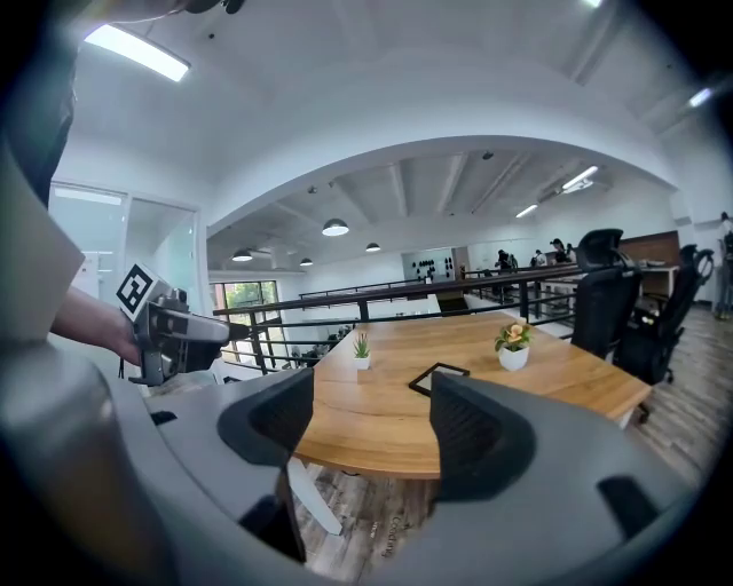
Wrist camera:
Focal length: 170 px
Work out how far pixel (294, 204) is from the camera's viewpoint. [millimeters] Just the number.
3759

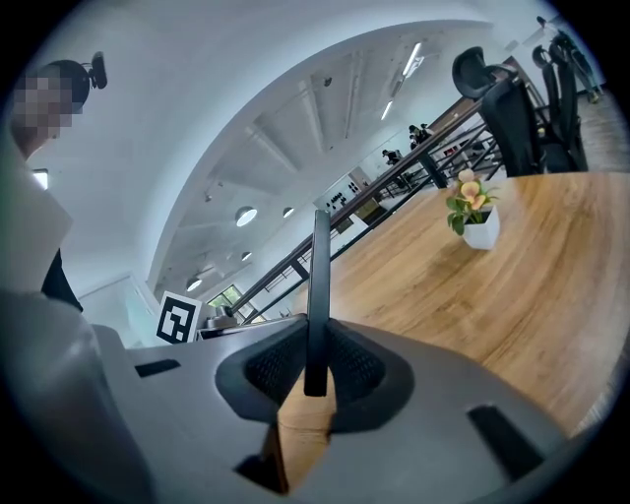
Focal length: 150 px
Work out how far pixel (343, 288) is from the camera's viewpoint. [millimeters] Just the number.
535

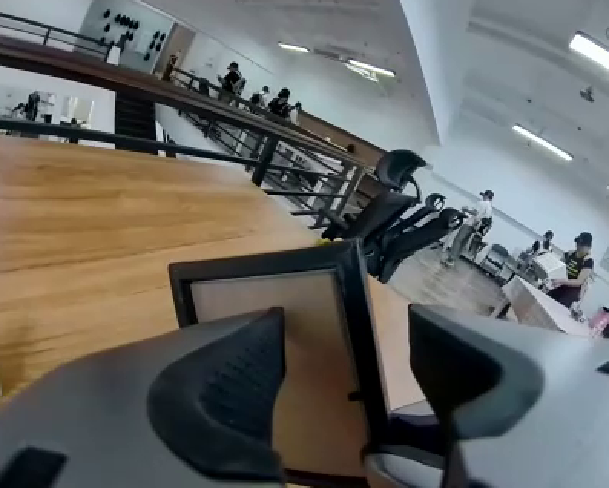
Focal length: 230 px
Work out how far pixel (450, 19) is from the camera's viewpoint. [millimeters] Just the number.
1357

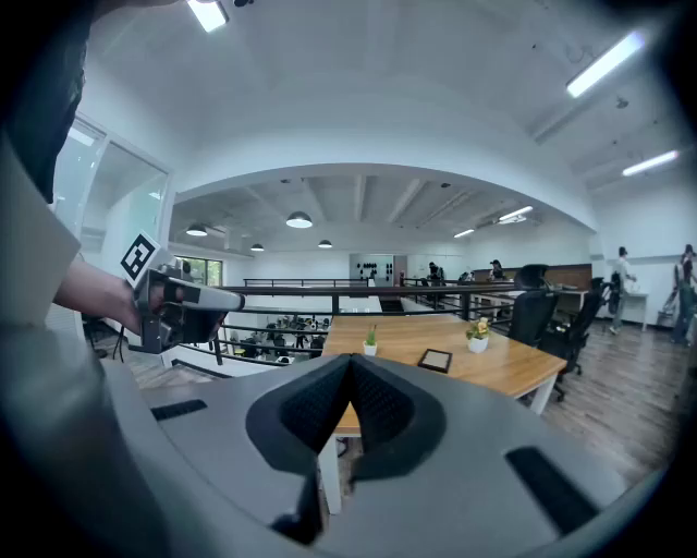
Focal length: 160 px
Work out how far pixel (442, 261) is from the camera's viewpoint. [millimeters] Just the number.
5456

